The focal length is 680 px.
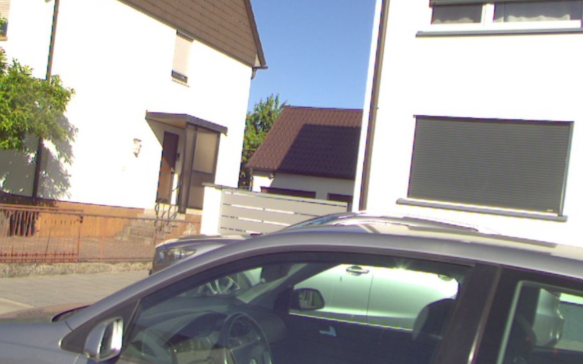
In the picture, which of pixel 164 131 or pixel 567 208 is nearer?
pixel 567 208

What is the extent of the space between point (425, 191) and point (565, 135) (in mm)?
2180

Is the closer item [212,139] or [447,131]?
[447,131]

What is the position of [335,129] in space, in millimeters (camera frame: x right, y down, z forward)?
(1659, -2032, 27847)

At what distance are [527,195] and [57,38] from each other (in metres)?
10.5

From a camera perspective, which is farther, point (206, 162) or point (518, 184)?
point (206, 162)

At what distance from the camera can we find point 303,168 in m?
26.2

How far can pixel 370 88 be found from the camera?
11955mm

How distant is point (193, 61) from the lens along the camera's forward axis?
20113mm

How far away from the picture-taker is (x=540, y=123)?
10943 millimetres

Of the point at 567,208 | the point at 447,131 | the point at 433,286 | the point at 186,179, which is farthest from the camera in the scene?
the point at 186,179

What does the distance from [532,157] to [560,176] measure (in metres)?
0.49

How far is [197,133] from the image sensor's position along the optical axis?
730 inches

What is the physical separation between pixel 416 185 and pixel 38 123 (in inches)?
278

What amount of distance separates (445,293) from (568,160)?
946 centimetres

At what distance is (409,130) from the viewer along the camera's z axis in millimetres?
11642

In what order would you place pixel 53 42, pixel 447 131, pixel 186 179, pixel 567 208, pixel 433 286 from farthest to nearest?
pixel 186 179 → pixel 53 42 → pixel 447 131 → pixel 567 208 → pixel 433 286

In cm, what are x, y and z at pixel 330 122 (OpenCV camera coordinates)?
(153, -235, 2836)

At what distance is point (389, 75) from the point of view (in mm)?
11867

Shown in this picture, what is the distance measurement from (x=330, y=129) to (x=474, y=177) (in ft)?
55.7

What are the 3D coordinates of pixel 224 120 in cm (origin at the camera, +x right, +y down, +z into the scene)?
(-221, -192, 2199)

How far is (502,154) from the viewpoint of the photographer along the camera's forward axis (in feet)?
36.5

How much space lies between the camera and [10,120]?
11731 millimetres
